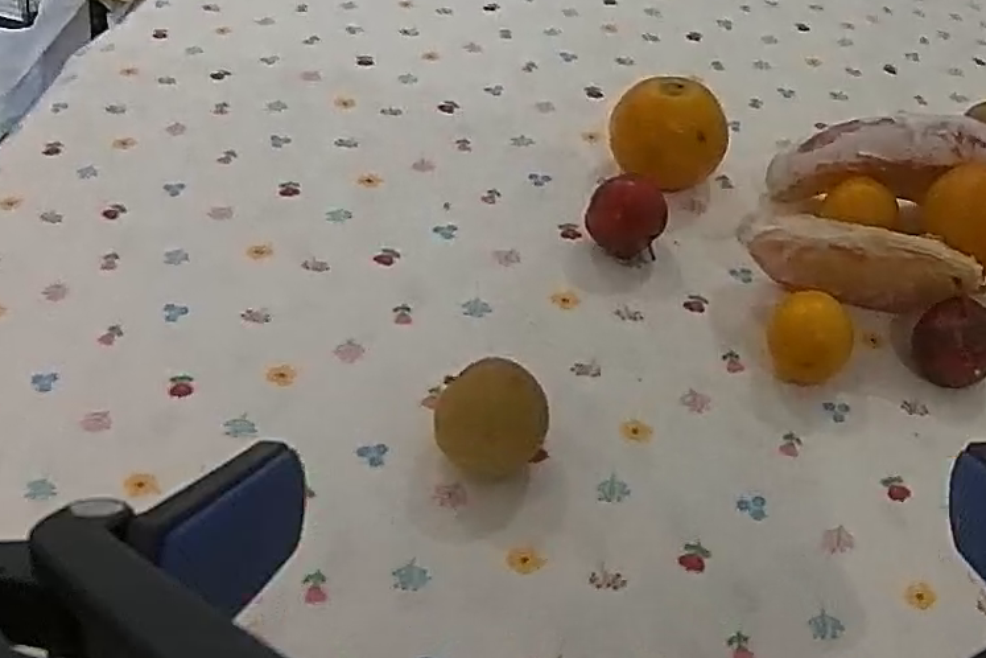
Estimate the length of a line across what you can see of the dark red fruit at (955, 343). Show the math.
True size ~ 2.5 cm
Edges: (955, 297), (955, 387)
Apparent size = 387 - 297 = 90 px
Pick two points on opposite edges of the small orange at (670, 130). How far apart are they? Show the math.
True size ~ 3.8 cm
Edges: (615, 105), (723, 154)
Apparent size = sqrt((723 - 615)**2 + (154 - 105)**2) = 119 px
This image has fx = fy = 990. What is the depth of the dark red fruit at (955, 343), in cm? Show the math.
Depth = focal length * true size / apparent size = 990 * 2.5 / 90 = 27.5 cm
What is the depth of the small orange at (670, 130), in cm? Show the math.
Depth = focal length * true size / apparent size = 990 * 3.8 / 119 = 31.6 cm
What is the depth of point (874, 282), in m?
0.270
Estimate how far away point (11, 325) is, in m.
0.228
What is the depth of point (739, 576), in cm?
20.7
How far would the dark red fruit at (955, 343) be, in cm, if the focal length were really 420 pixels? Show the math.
Depth = focal length * true size / apparent size = 420 * 2.5 / 90 = 11.7 cm
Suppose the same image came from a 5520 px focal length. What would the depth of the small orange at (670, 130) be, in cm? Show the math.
Depth = focal length * true size / apparent size = 5520 * 3.8 / 119 = 176.3 cm
